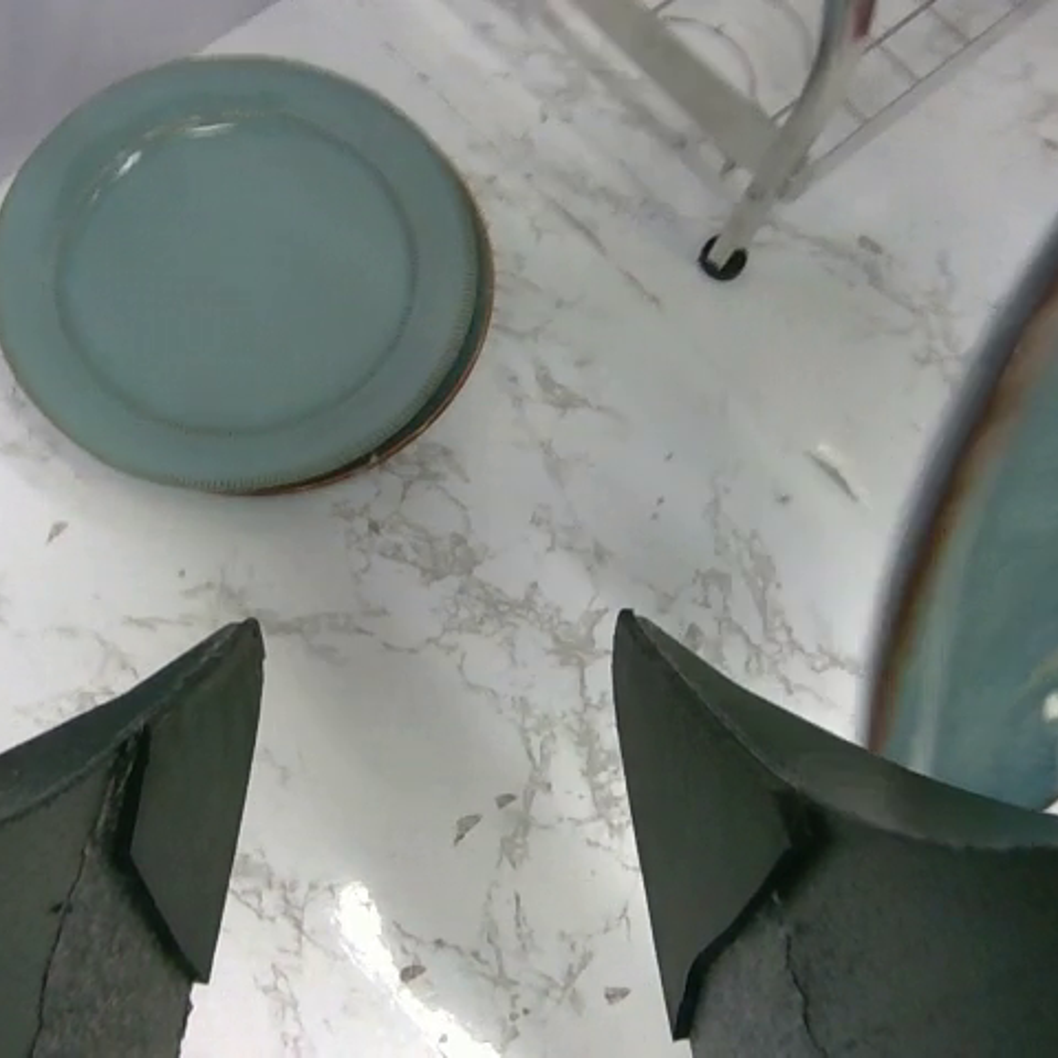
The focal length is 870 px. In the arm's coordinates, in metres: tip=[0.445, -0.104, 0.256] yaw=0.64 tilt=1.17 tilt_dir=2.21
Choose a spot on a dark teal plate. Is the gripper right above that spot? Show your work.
Dark teal plate: pixel (239, 263)
Where the gripper would land: (440, 729)
Offset right in the image ≈ -0.094 m
Offset up in the image ≈ 0.213 m
Image right, in the arm's axes = (cos(yaw), sin(yaw)) = (cos(0.64), sin(0.64)) = (0.802, 0.597)
Image up, in the arm's axes = (-sin(yaw), cos(yaw)) = (-0.597, 0.802)
Move = offset right × image right + offset up × image up = -0.094 × (0.802, 0.597) + 0.213 × (-0.597, 0.802) = (-0.203, 0.115) m
Goal = tip + move = (0.445, -0.104) + (-0.203, 0.115) = (0.242, 0.011) m
Distance to move = √((-0.203)² + 0.115²) = 0.233 m
Lined up (within 0.02 m)? 0.233 ≥ 0.02, so no
